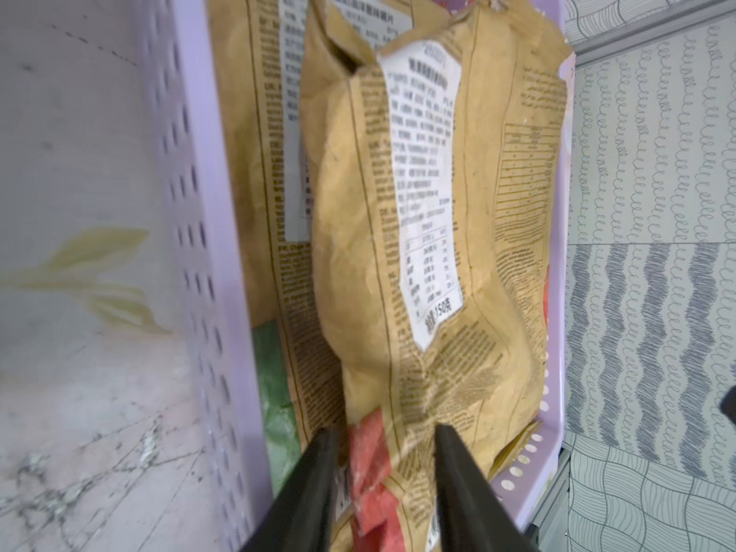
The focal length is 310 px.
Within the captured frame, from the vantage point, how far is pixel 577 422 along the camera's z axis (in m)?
0.595

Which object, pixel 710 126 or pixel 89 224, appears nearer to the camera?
pixel 89 224

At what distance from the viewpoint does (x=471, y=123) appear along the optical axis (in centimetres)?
12.4

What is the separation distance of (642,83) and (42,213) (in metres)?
0.775

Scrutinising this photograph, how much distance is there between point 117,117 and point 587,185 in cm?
69.7

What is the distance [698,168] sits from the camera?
1.512 ft

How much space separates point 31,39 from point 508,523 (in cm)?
18.4

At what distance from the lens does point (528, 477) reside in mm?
222

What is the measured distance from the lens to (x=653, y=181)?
501 millimetres

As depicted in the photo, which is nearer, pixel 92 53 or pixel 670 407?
pixel 92 53

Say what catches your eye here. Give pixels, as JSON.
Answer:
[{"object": "dark green bag", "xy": [274, 382]}]

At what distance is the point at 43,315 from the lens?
0.110 metres

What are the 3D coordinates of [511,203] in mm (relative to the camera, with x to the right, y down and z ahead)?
(80, -38, 168)

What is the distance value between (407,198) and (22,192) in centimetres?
12.3

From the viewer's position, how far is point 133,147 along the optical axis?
0.123 meters

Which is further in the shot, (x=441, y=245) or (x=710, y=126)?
(x=710, y=126)

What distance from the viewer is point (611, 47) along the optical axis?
520 mm

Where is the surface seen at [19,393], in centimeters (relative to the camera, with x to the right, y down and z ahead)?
(-11.3, 3.6, 10.8)
